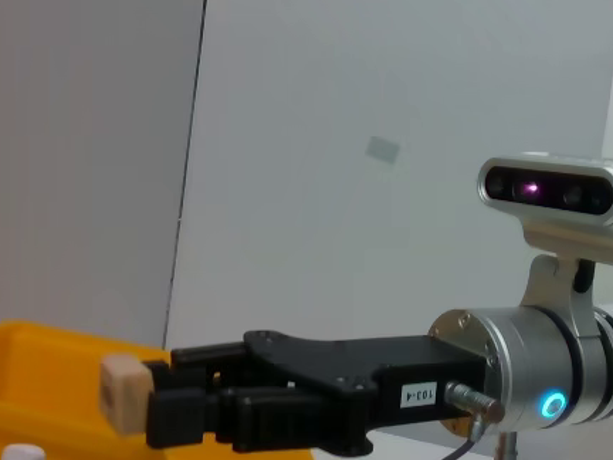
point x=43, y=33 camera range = 641 mm.
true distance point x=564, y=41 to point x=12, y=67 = 470 mm.
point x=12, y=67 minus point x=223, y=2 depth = -251 mm.
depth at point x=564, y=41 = 775 mm.
